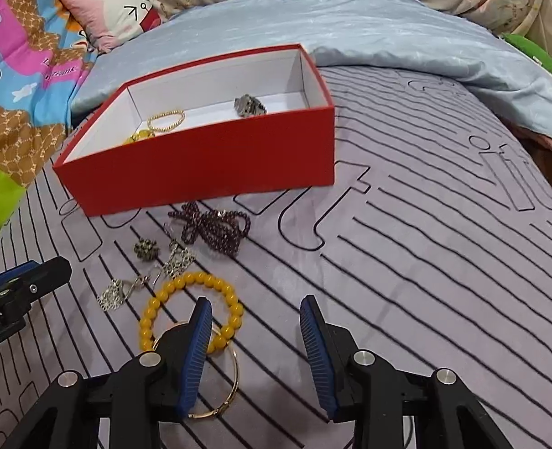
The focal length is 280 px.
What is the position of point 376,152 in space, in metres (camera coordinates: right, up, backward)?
(0.089, 0.064, -0.234)

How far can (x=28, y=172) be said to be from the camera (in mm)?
369

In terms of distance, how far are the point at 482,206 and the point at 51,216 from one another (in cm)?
41.8

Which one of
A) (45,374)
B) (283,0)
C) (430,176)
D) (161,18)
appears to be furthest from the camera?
(161,18)

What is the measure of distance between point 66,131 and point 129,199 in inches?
14.47

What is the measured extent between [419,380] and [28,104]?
672 mm

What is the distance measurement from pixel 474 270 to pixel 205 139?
0.20 metres

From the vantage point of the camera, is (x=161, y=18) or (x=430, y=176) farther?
(x=161, y=18)

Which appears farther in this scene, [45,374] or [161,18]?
[161,18]

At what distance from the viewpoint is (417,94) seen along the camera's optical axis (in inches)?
11.99

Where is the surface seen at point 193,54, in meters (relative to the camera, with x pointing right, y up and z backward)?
(-0.138, 0.300, -0.417)

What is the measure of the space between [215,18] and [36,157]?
64.2cm

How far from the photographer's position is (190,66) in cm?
29.5

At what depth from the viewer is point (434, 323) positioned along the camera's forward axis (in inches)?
5.42

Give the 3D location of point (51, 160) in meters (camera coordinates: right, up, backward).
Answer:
(-0.348, 0.106, -0.333)

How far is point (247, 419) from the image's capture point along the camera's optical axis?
4.70 inches

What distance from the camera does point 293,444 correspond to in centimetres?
10.9

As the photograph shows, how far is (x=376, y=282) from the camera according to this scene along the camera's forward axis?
0.16m

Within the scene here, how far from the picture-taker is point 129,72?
1.380ft

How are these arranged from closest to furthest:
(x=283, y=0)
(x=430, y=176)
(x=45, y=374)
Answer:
1. (x=45, y=374)
2. (x=430, y=176)
3. (x=283, y=0)

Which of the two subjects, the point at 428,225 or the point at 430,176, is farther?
the point at 430,176

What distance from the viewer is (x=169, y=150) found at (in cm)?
18.0

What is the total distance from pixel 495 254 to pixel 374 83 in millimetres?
272
